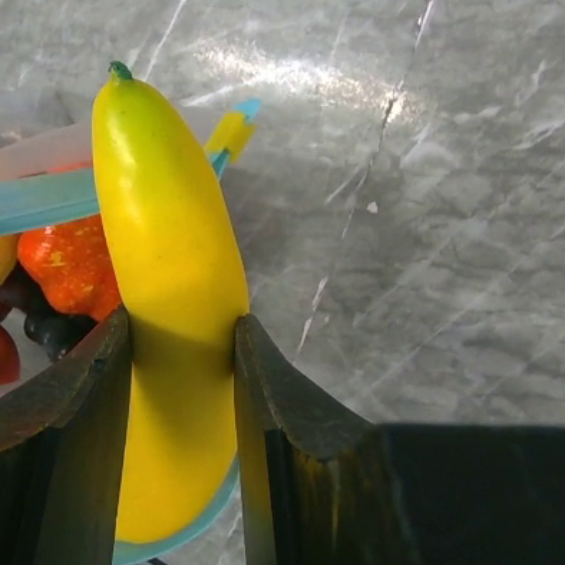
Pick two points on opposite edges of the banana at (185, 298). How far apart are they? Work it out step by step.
Physical size ~ 3.0 cm
Edge pixels: (125, 302), (246, 295)
Size in pixels = sqrt((246 - 125)**2 + (302 - 295)**2) = 121 px
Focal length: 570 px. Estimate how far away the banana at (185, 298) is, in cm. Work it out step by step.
Depth = focal length * physical size / size in pixels = 570 * 3.0 / 121 = 14.1 cm
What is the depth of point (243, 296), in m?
0.143
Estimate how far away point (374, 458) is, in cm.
3.3
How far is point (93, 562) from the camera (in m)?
0.088
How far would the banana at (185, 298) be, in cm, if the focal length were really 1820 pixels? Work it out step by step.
Depth = focal length * physical size / size in pixels = 1820 * 3.0 / 121 = 45.1 cm
